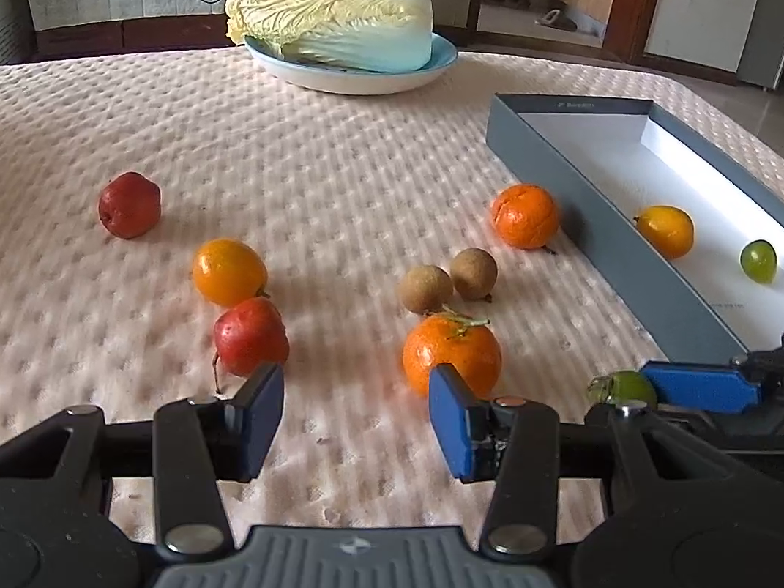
Operator: If you nudge a selection box from the red fruit seen at x=129, y=203 to the tangerine seen at x=462, y=343 on this image using arrow keys, do you press left or right?
Robot: Right
Operator: If this photo is mirrored horizontally, which side of the tangerine seen at x=462, y=343 will the red fruit seen at x=129, y=203 be on, left or right?
Robot: Right
